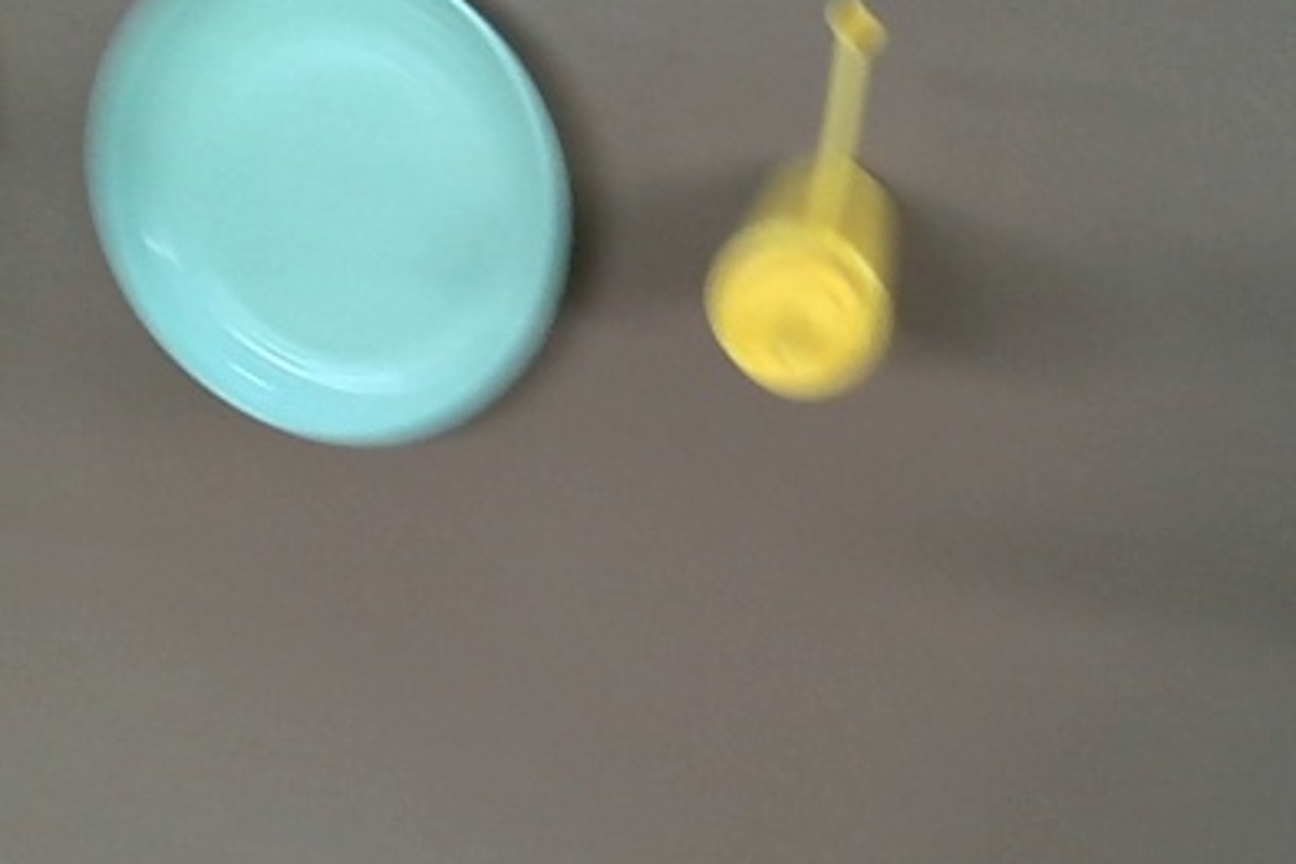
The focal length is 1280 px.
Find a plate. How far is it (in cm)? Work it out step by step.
Position in the image: (321, 156)
Opposite edges: (140, 0), (516, 376)
Apparent size = √((516 − 140)² + (376 − 0)²) = 532 px
True size ≈ 20.6 cm
Depth = focal length × true size ÷ apparent size = 1280 × 20.6 ÷ 532 = 49.6 cm
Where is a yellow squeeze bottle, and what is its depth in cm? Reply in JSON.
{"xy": [799, 288], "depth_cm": 35.2}
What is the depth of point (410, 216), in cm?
52.2
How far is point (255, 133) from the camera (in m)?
0.524
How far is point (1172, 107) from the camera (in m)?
0.438
